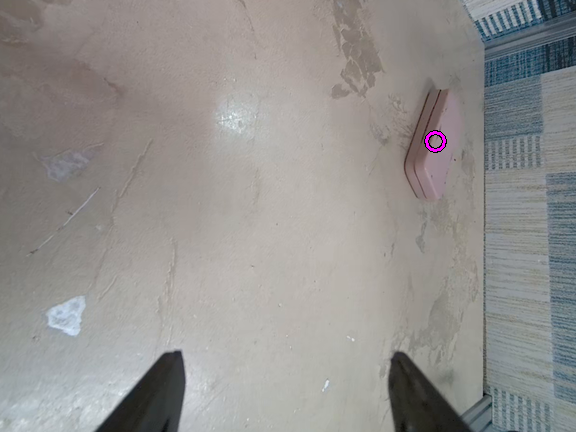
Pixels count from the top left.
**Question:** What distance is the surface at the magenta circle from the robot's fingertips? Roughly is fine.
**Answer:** 40 cm

